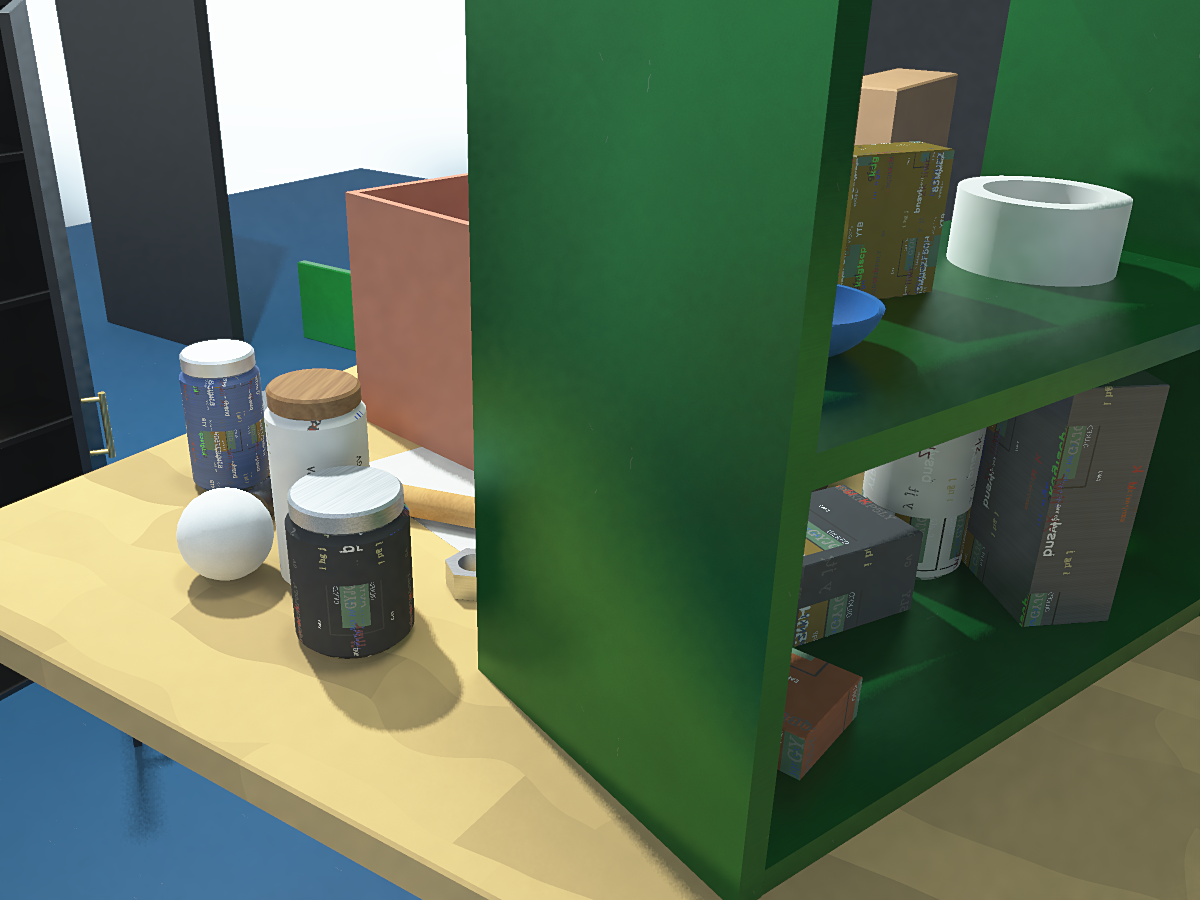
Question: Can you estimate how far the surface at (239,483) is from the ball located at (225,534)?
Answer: I'd say 162 millimeters.

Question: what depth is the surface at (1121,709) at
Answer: Maybe 691 millimeters.

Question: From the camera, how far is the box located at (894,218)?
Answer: Roughly 625 millimeters.

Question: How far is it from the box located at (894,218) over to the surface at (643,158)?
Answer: It comes to 223 millimeters.

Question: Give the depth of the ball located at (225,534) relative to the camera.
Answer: 760 millimeters from the camera.

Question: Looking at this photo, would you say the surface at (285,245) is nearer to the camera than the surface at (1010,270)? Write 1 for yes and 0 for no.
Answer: 0

